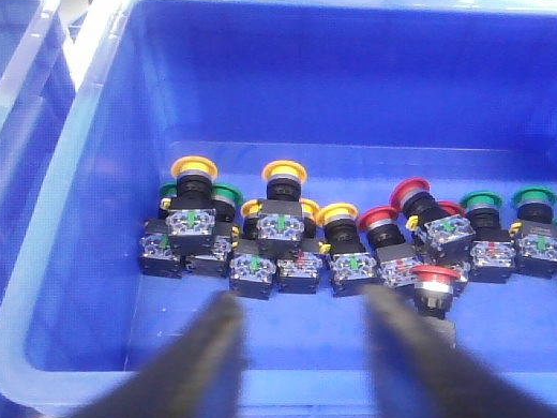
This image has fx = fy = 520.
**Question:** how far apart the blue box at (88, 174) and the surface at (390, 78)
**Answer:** 11.1 inches.

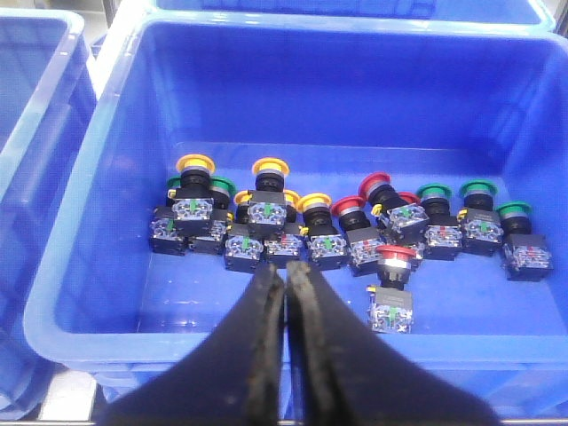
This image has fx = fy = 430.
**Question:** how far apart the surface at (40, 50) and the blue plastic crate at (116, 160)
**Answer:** 7.4 inches.

